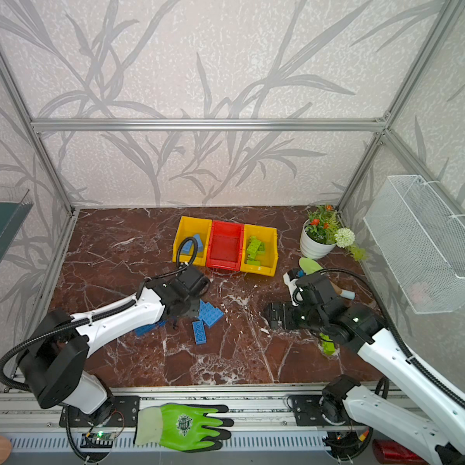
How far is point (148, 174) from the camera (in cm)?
114.1
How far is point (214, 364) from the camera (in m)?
0.831
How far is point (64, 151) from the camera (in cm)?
105.4
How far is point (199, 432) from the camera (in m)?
0.704
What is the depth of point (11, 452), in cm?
69.5
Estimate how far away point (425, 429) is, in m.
0.498
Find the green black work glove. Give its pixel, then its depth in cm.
(188, 428), 71.0 cm
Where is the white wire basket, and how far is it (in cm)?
(433, 274), 77.6 cm
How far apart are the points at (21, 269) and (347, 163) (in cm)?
124.6
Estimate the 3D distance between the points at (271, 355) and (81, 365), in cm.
59.2
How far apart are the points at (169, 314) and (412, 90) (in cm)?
96.6
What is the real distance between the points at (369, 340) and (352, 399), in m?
0.215
